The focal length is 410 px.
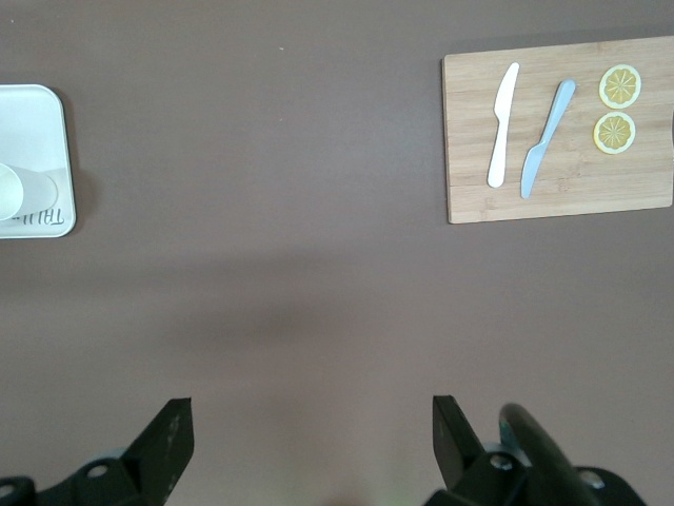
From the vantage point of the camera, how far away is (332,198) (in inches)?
24.03

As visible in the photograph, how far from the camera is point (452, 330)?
640 mm

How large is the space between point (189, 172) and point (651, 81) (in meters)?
0.679

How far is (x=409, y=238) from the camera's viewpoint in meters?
0.619

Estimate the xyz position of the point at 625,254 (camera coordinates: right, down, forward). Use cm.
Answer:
(43.8, 0.0, 61.9)

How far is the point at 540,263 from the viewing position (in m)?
0.622

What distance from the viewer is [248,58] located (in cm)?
58.1

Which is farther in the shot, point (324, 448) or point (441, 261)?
point (324, 448)

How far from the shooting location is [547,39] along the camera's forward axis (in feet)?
1.883

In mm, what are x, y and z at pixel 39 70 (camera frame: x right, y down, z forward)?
(-435, -267, 585)

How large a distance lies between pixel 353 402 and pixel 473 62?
1.780ft

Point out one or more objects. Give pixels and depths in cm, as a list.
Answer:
- board [474,190]: 59.7 cm

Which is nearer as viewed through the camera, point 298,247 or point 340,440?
point 298,247

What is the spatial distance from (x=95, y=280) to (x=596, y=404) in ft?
2.710

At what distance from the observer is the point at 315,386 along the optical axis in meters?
0.656

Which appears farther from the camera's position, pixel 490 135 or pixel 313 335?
pixel 313 335

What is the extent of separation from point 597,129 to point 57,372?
91.4 centimetres

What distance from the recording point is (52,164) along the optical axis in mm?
600
